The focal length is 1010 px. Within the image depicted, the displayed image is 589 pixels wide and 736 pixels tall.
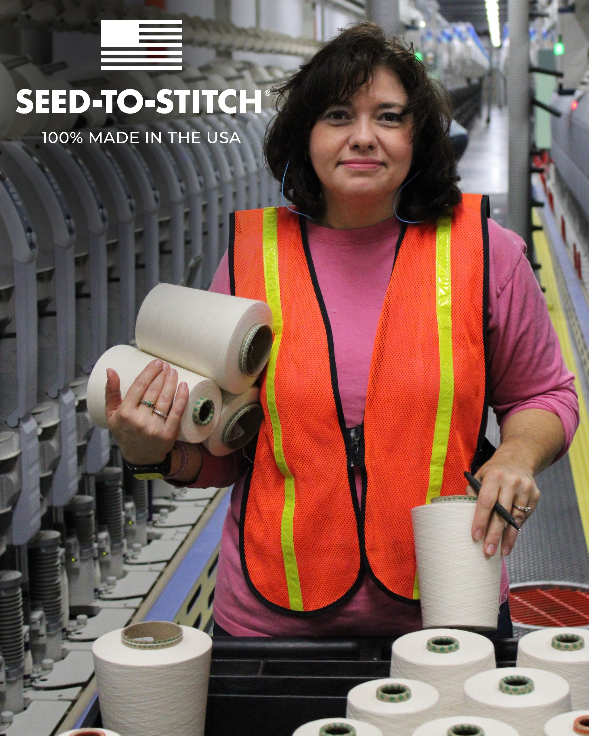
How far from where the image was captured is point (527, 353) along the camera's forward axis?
1.53m

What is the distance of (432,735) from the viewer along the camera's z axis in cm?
102

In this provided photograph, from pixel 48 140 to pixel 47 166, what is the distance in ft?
0.26

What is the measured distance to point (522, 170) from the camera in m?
6.36

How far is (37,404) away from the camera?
2984mm

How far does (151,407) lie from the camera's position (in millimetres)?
1450

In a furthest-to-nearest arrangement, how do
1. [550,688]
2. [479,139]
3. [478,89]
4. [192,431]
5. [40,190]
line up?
[478,89]
[479,139]
[40,190]
[192,431]
[550,688]

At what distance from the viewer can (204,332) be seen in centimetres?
155

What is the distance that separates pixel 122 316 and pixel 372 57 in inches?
89.7

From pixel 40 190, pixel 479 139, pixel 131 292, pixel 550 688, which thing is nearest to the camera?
pixel 550 688

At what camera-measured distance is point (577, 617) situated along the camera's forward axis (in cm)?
326

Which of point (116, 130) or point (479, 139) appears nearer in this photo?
point (116, 130)

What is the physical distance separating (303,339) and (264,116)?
5416 millimetres

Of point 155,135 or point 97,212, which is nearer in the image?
point 97,212

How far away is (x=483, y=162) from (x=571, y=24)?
801 cm

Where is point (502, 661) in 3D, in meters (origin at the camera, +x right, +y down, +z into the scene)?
(0.28, 0.40, 1.37)

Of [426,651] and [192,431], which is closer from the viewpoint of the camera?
[426,651]

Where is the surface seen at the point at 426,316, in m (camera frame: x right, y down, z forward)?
(0.20, -0.08, 1.53)

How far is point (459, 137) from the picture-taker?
17.9 feet

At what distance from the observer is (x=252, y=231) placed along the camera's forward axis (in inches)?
65.2

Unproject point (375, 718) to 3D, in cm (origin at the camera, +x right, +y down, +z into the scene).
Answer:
(9, 38, 108)

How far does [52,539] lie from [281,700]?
6.10ft

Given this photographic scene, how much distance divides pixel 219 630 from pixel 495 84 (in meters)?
42.3
